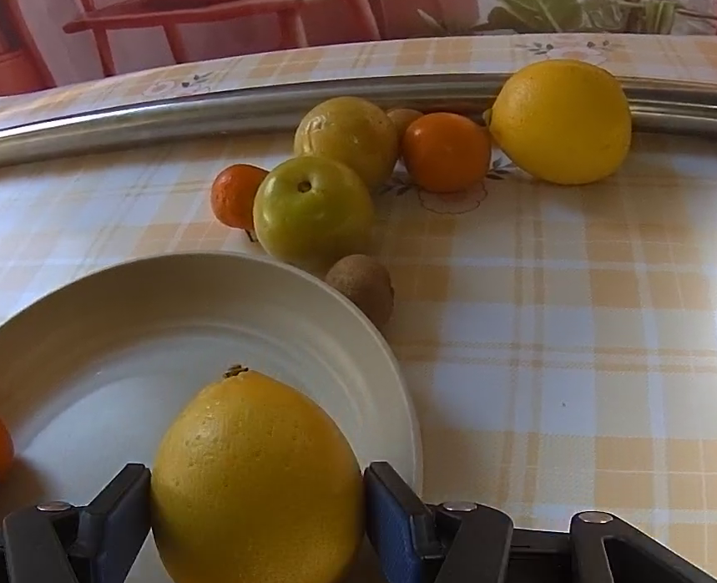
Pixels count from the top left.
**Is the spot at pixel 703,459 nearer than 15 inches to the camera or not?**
yes

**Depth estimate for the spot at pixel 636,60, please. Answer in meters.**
about 0.352 meters

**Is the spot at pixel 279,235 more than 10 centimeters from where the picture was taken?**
yes

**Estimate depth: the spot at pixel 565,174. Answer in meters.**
about 0.254 meters

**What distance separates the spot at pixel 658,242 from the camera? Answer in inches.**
about 9.4 inches

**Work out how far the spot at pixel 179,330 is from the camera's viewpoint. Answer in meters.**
about 0.238 meters

